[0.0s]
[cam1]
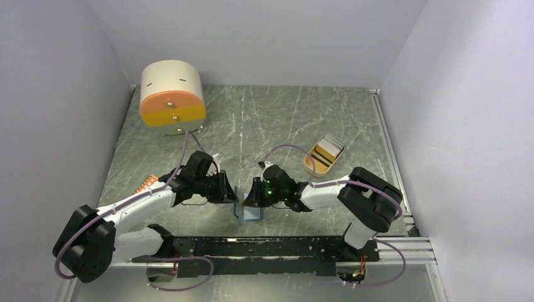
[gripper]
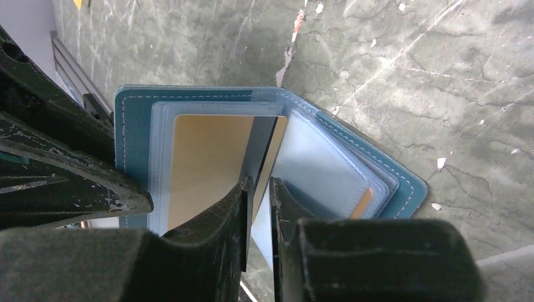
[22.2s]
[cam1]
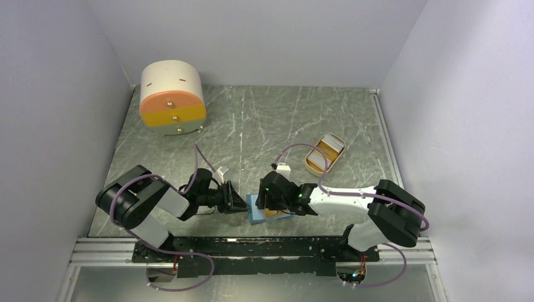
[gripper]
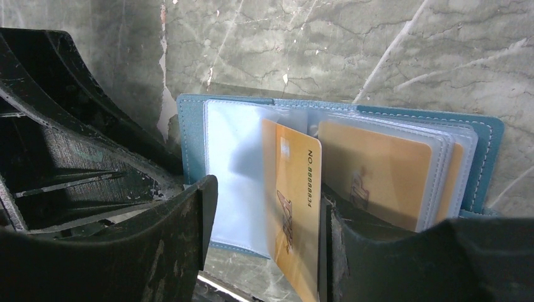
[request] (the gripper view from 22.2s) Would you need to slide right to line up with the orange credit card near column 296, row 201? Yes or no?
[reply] Yes.
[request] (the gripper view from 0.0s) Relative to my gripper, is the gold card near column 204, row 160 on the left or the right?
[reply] left
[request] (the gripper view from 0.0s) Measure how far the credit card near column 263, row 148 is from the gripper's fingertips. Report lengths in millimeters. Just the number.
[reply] 22
